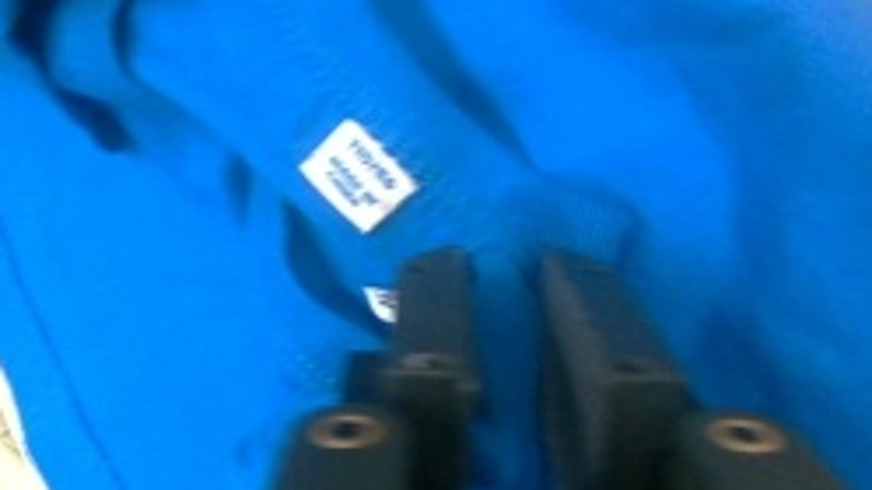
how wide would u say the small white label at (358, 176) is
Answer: approximately 1.3 centimeters
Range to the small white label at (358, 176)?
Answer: approximately 12.8 centimeters
